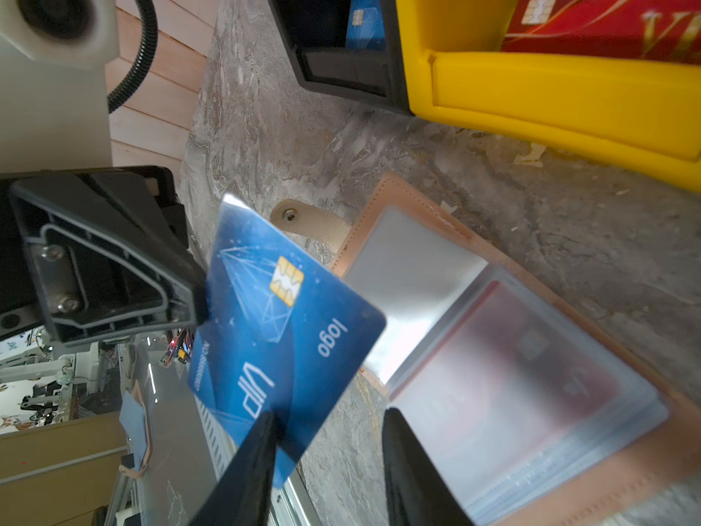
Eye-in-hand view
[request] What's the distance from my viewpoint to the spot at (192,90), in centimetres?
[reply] 54 centimetres
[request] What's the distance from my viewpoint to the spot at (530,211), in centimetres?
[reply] 14 centimetres
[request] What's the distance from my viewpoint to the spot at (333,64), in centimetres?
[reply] 19 centimetres
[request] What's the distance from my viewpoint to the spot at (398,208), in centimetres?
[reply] 19 centimetres
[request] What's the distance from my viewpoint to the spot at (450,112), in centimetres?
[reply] 14 centimetres
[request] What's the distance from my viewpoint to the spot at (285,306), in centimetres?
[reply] 8 centimetres
